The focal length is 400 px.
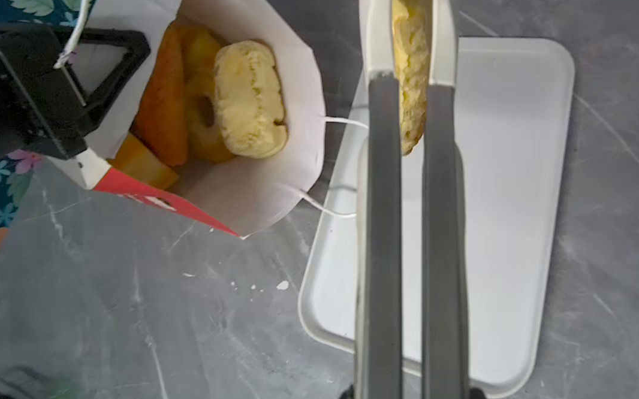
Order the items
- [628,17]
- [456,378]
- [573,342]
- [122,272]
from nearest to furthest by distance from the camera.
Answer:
1. [456,378]
2. [573,342]
3. [628,17]
4. [122,272]

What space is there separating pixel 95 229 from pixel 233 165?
0.25m

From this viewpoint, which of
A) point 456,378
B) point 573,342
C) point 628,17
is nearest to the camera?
point 456,378

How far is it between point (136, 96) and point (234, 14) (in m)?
0.11

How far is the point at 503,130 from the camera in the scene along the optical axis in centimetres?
35.3

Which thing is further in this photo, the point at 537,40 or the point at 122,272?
the point at 122,272

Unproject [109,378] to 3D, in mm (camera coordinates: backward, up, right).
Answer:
(-518, -184, -222)

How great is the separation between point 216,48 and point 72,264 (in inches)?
14.06

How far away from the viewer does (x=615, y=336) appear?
0.27 metres

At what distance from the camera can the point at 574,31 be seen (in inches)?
13.59

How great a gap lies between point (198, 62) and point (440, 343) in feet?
1.30

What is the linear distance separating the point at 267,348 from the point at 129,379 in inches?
6.96

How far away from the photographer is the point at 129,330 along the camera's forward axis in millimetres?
524

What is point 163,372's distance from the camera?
482 mm

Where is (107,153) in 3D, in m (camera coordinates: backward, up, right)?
(-0.321, 0.031, -0.142)

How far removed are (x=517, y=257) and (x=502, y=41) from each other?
204 millimetres

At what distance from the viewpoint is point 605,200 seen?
29.7 cm

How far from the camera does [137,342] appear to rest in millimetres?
513

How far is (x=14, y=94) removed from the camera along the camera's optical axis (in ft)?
0.88

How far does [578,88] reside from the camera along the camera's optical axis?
0.33 metres

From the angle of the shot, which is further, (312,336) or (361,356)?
(312,336)

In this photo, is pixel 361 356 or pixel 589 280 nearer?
pixel 361 356

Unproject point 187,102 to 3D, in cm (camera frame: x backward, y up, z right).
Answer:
(-42.2, 8.9, -12.1)
